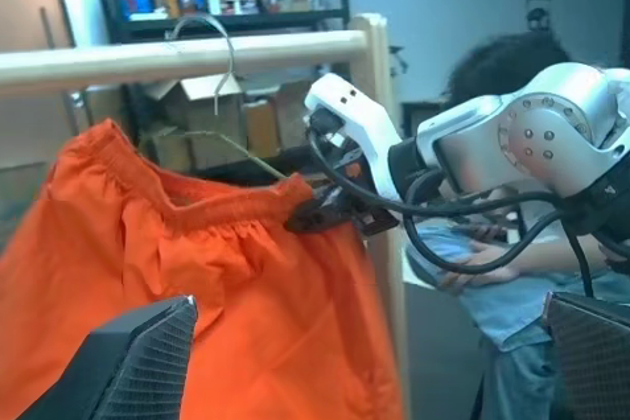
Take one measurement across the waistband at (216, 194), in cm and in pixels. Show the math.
True size ≈ 16.6 cm
Edges: (86, 156), (288, 216)
Size in pixels = √((288 − 86)² + (216 − 156)²) = 211 px
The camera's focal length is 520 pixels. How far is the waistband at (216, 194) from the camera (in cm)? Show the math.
Distance = focal length × true size ÷ size in pixels = 520 × 16.6 ÷ 211 = 40.9 cm
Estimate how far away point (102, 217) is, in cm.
40.6
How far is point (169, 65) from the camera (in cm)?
39.3
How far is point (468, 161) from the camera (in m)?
0.328
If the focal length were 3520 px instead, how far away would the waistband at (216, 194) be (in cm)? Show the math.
Distance = focal length × true size ÷ size in pixels = 3520 × 16.6 ÷ 211 = 276.9 cm
